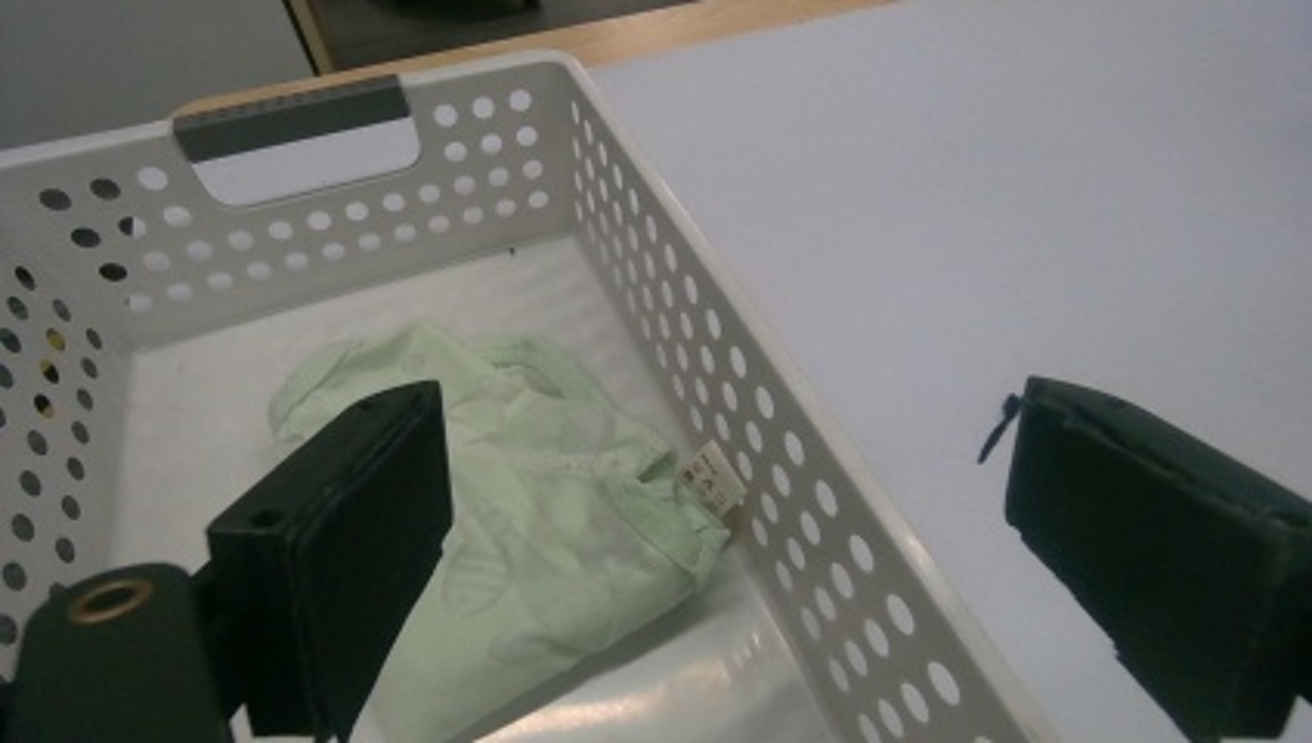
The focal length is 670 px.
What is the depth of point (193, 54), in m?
1.158
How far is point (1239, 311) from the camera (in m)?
0.291
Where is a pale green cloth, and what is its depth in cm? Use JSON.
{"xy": [586, 543], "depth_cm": 19.5}
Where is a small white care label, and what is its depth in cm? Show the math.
Position in the image: (707, 475)
Edge pixels: (693, 457), (737, 501)
Apparent size = sqrt((737 - 693)^2 + (501 - 457)^2) = 62 px
Actual size: about 2.0 cm
Depth = focal length * actual size / apparent size = 670 * 2.0 / 62 = 21.6 cm
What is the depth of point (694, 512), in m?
0.203
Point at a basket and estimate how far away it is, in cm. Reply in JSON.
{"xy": [224, 239], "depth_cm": 25.6}
